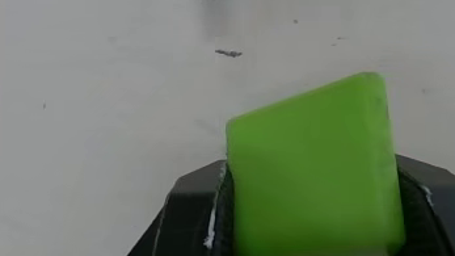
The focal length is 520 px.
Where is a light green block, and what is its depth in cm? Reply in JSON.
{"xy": [311, 156], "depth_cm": 8.3}
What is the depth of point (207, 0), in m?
0.124
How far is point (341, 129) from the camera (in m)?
0.082
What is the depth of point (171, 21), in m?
0.122
